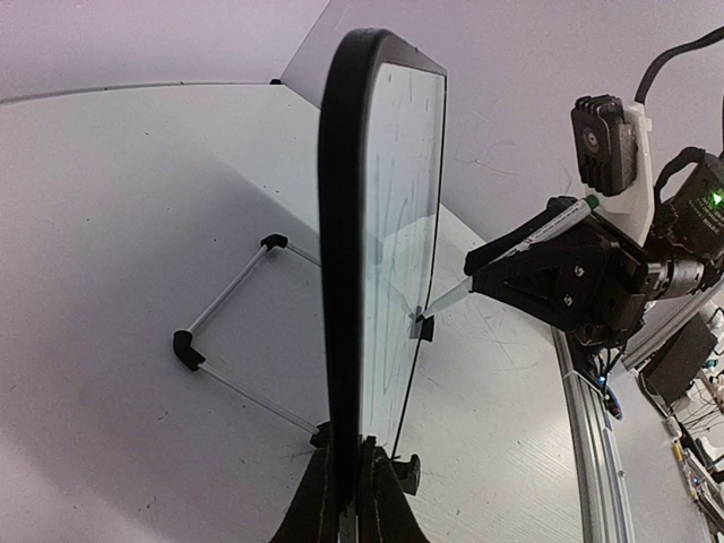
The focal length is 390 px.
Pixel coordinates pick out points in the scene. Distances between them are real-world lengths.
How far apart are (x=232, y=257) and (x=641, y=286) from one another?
0.288 metres

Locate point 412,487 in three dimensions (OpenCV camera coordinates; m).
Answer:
(0.038, 0.141, 0.214)

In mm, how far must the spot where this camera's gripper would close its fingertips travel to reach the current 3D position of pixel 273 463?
124

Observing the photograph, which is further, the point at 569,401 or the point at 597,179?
the point at 569,401

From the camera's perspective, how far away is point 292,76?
2.570 feet

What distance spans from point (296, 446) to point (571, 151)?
0.722 meters

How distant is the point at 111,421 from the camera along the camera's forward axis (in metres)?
0.155

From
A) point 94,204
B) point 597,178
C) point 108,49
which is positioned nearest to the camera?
point 597,178

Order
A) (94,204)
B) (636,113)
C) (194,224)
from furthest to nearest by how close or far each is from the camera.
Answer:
1. (194,224)
2. (94,204)
3. (636,113)

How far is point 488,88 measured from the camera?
0.665m

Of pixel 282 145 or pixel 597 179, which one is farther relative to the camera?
pixel 282 145

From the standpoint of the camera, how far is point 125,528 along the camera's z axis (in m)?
0.122

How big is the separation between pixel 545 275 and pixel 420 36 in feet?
2.093

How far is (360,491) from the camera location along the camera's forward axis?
0.239 ft

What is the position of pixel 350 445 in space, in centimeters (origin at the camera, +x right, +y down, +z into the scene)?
(0.0, 3.7, 7.3)

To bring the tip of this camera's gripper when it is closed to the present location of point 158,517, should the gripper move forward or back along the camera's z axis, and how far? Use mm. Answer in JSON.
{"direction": "forward", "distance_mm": 42}

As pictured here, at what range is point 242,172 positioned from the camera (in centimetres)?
39.9

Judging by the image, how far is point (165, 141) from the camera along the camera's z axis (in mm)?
357

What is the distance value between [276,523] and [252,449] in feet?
0.143

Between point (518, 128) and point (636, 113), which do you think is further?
point (518, 128)

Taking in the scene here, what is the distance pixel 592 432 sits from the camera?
0.415 meters

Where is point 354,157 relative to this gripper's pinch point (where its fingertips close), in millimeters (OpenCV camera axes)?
(0, -66, -44)

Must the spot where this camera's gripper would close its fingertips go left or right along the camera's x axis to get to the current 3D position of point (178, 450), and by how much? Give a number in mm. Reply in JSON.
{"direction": "left", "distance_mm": 89}

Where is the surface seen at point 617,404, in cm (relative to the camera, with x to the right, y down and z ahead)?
(46.9, 24.8, 54.0)

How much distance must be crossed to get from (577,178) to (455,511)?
0.675m

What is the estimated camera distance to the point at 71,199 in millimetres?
231

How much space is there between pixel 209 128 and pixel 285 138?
0.445ft
